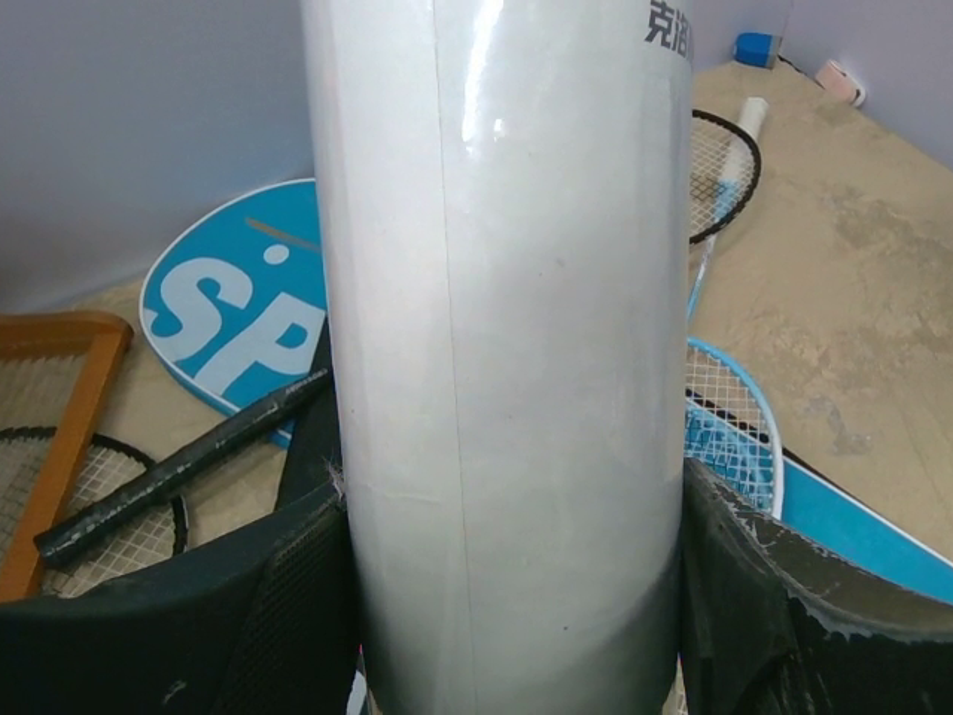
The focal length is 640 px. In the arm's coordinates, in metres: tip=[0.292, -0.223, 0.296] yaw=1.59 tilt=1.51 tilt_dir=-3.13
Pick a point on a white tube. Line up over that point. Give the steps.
White tube: pixel (501, 110)
Where the gripper would land: (540, 471)
Offset right in the image ≈ -0.003 m
Offset up in the image ≈ 0.001 m
Image right, in the arm's axes = (cos(yaw), sin(yaw)) = (cos(1.59), sin(1.59)) = (-0.019, 1.000)
Image up, in the arm's axes = (-sin(yaw), cos(yaw)) = (-1.000, -0.019)
Move = offset right * image right + offset up * image up = -0.003 * (-0.019, 1.000) + 0.001 * (-1.000, -0.019) = (-0.001, -0.003) m
New position = tip + move = (0.292, -0.223) + (-0.001, -0.003) = (0.291, -0.226) m
Length of the move = sqrt((-0.001)^2 + (-0.003)^2) = 0.003 m
Already lined up (within 0.02 m)? 0.003 < 0.02, so yes
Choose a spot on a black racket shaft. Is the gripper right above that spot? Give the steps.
Black racket shaft: pixel (149, 490)
Where the gripper would land: (540, 471)
Offset right in the image ≈ -0.257 m
Offset up in the image ≈ 0.117 m (measured parallel to the ground, though from here the point appears below the landing spot)
Image right, in the arm's axes = (cos(yaw), sin(yaw)) = (cos(1.59), sin(1.59)) = (-0.019, 1.000)
Image up, in the arm's axes = (-sin(yaw), cos(yaw)) = (-1.000, -0.019)
Move = offset right * image right + offset up * image up = -0.257 * (-0.019, 1.000) + 0.117 * (-1.000, -0.019) = (-0.112, -0.259) m
New position = tip + move = (0.292, -0.223) + (-0.112, -0.259) = (0.180, -0.482) m
Length of the move = sqrt((-0.112)^2 + (-0.259)^2) = 0.282 m
Lined up (within 0.02 m)? 0.282 >= 0.02, so no
